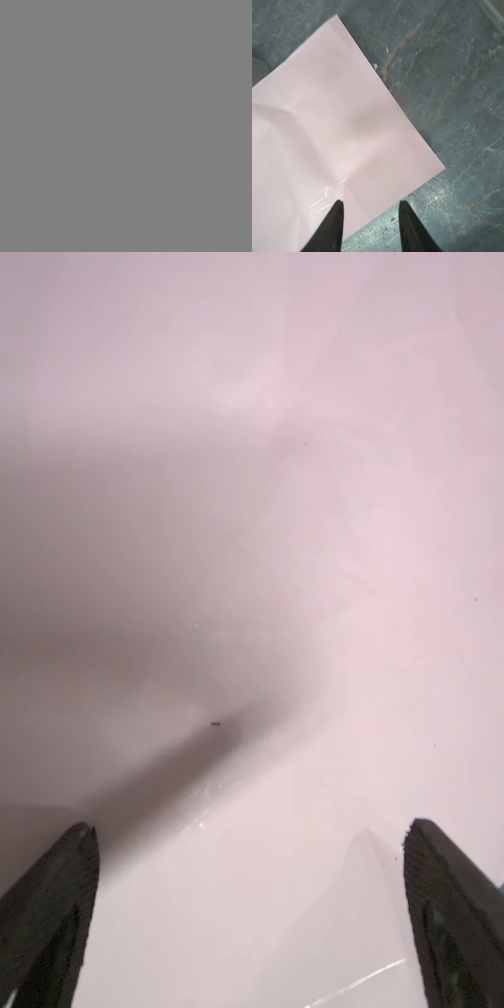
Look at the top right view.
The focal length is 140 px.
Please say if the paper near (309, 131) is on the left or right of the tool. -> Left, judging by the image.
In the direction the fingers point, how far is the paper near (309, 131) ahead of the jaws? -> About 15.9 cm.
